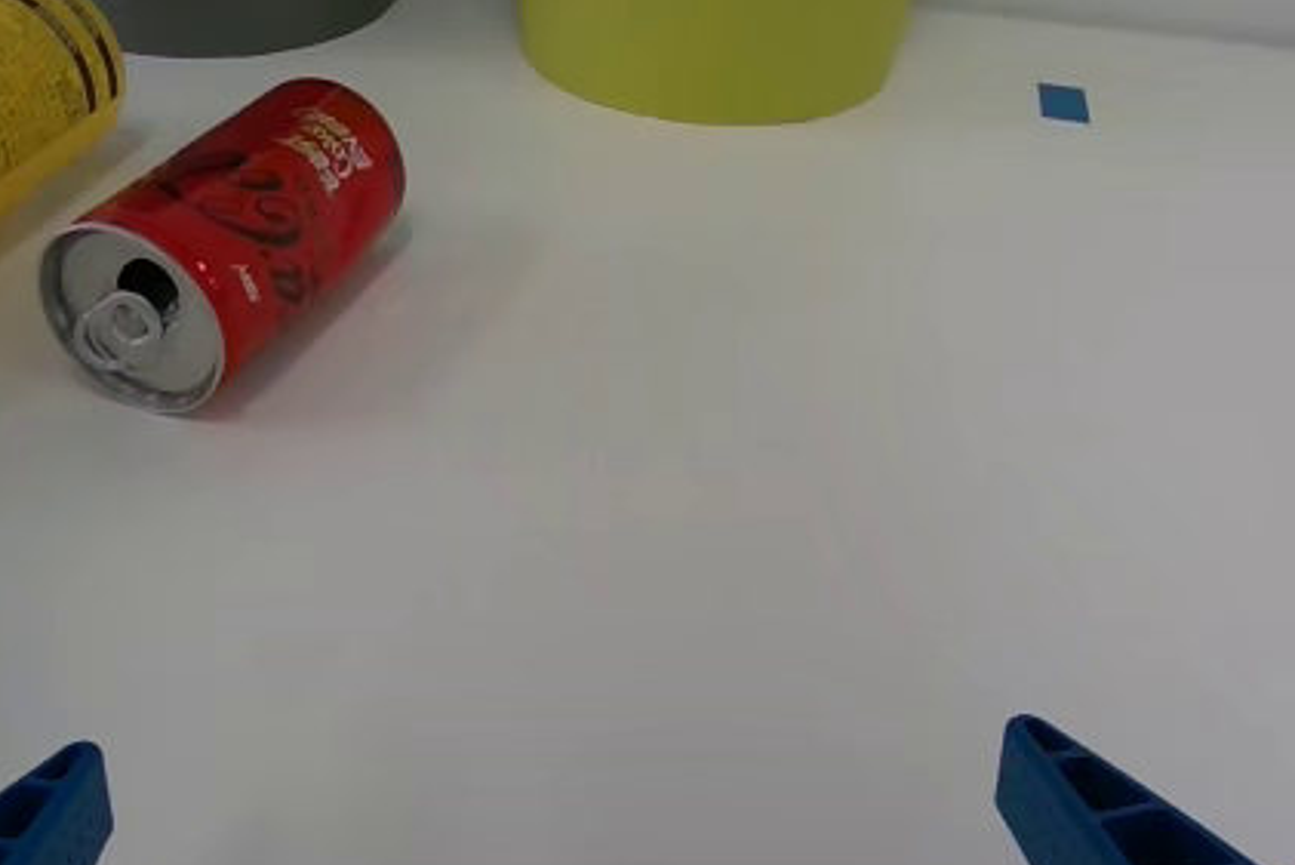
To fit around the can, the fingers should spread 5.1 centimetres.
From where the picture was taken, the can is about 29.0 centimetres away.
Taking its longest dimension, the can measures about 11.0 centimetres.
